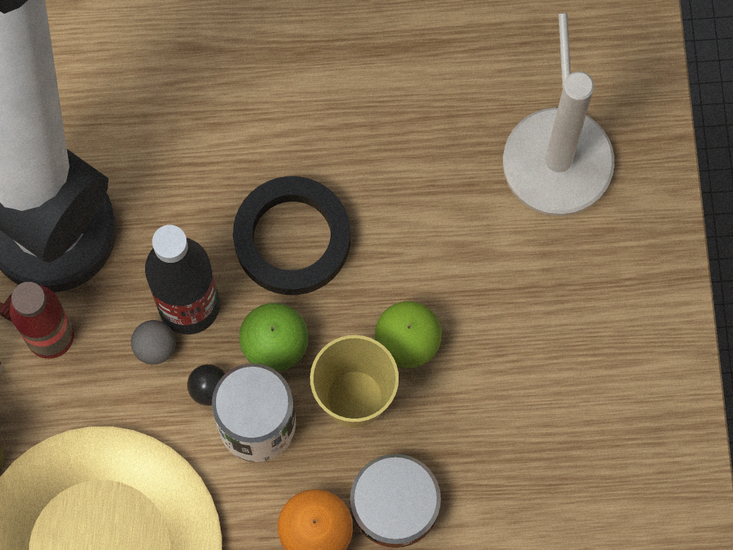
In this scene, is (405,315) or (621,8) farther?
(621,8)

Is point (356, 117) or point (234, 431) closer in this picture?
point (234, 431)

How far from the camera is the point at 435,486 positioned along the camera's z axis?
7.069 ft

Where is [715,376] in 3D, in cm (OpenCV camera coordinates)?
(33.7, 9.8, 221.6)

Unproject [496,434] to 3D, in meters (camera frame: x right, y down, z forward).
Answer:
(0.125, 0.152, 2.202)

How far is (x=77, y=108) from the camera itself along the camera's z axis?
2.284 meters

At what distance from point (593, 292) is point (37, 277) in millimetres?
538

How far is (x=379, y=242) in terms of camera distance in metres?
2.250

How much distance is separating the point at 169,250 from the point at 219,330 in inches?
9.20

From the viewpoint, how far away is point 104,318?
2.230m

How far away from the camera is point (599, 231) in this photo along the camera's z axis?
2.253 meters

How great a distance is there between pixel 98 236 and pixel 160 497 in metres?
0.258

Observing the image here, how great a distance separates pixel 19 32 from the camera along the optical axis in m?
1.735

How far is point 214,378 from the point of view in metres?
2.177

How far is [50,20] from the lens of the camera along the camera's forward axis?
7.571ft

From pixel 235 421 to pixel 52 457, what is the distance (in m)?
0.204
